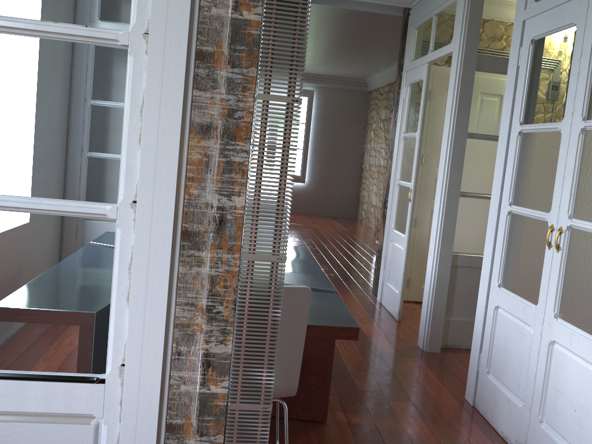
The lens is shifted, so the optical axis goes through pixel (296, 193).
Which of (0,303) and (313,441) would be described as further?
(313,441)

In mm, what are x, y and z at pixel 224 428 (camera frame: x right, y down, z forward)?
(-188, 618, 1348)

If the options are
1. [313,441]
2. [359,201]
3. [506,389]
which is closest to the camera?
[313,441]

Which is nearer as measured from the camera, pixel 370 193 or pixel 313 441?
pixel 313 441

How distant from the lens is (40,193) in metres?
1.28

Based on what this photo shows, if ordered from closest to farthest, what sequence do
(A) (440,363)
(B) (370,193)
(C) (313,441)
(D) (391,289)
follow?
(C) (313,441)
(A) (440,363)
(D) (391,289)
(B) (370,193)

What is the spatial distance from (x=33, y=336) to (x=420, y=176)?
4082 millimetres

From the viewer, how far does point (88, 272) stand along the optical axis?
1.31 meters

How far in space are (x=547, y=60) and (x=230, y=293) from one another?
2.10 meters

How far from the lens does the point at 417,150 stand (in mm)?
4246

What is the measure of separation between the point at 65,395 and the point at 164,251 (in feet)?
1.49

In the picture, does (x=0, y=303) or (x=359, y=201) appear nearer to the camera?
(x=0, y=303)

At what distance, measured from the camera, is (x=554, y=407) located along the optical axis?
226 cm

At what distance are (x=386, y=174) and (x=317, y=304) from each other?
2927 mm

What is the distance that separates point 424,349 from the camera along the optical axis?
3.74m

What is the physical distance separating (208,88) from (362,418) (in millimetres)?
2111

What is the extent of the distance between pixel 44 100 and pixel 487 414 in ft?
8.80

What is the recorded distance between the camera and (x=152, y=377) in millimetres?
1326

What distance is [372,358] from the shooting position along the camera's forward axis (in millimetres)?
3509

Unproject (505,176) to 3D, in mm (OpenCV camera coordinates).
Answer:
(1156, -96, 2824)

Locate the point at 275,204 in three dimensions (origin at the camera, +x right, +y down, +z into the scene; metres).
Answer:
(-0.05, 0.03, 1.28)

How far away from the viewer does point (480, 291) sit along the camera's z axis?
117 inches

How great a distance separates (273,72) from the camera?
128 centimetres
